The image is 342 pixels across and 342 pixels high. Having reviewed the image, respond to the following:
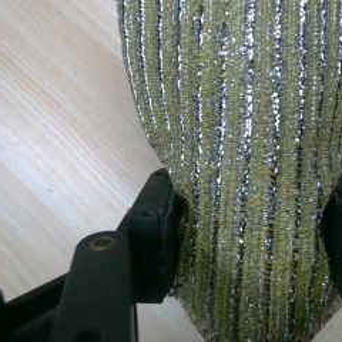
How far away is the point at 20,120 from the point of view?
0.582ft

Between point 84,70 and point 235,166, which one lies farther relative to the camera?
point 84,70

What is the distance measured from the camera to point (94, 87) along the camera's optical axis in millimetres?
172

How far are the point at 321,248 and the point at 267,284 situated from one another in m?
0.016

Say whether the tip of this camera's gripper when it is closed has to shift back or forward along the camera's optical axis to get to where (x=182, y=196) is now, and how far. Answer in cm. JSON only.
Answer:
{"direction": "back", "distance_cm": 2.7}

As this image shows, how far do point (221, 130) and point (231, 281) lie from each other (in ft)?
0.125

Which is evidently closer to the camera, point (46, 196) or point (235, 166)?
point (235, 166)

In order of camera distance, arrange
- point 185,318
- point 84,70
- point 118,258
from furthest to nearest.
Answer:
point 84,70 → point 185,318 → point 118,258

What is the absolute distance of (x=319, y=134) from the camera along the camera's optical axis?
0.227 feet

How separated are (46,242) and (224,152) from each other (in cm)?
12.8

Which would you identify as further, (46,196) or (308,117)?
(46,196)

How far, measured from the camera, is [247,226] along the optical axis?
74 mm

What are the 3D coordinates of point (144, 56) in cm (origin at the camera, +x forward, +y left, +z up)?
(7.7, 0.6, 2.8)

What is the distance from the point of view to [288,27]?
0.063 m

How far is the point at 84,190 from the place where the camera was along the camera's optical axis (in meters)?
0.167

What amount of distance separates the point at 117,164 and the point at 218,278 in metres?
0.100

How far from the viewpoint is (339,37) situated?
2.48 inches

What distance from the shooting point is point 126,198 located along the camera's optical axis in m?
0.163

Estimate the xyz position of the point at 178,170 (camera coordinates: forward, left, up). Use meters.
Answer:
(0.081, -0.002, 0.000)

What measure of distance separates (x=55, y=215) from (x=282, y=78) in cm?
14.0

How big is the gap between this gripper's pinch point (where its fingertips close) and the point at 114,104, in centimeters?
9.1

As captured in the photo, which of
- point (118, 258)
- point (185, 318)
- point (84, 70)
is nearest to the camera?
point (118, 258)

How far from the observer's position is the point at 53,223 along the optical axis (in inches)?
6.65

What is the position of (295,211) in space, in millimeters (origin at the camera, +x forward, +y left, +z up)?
(71, -30, -10)

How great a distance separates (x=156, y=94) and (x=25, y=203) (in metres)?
0.123

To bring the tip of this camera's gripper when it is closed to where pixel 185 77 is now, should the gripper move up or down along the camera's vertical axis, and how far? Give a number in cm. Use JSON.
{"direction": "up", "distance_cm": 2.8}

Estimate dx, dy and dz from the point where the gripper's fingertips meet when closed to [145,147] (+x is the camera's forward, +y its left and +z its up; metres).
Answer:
(0.054, 0.038, 0.019)
